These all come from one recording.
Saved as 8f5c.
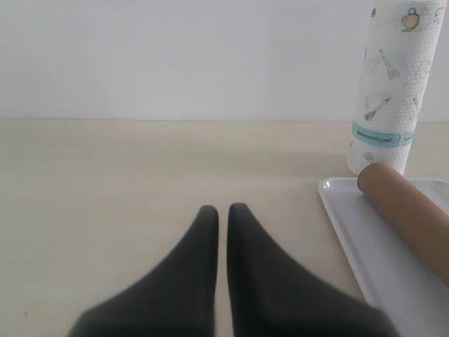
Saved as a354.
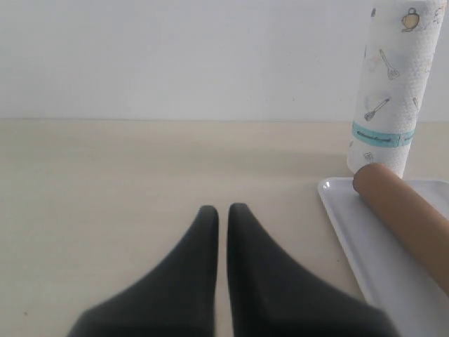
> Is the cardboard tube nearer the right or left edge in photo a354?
right
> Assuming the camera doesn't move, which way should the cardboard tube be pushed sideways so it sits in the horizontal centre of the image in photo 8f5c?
left
